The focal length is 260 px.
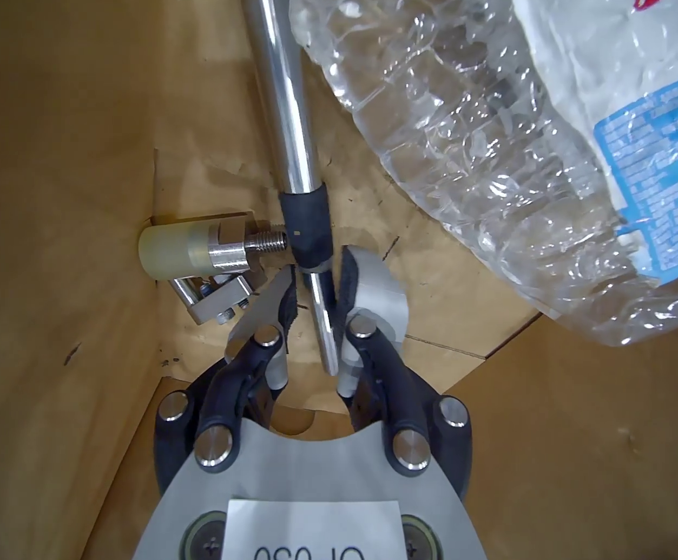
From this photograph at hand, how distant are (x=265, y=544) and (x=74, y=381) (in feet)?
0.305

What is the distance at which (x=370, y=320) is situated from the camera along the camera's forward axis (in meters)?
0.092

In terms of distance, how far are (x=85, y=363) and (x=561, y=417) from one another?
0.228 m

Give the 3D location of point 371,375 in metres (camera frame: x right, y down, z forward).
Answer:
(0.009, 0.029, 0.079)

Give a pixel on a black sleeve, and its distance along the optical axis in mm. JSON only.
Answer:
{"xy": [308, 222], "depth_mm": 107}

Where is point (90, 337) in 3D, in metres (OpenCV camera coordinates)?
(-0.095, 0.022, 0.091)

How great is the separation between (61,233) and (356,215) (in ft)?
0.336

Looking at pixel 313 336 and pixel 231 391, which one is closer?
pixel 231 391

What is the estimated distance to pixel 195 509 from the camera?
0.168ft

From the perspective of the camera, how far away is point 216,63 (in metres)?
0.084

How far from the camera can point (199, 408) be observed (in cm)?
7.2

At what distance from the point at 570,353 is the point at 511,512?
0.098 m

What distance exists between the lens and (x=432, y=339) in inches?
6.95

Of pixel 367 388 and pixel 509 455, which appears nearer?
pixel 367 388

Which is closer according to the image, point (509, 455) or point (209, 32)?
point (209, 32)

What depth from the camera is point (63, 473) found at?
3.58 inches

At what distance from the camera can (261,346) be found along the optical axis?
0.082m

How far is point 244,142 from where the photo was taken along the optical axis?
0.331ft
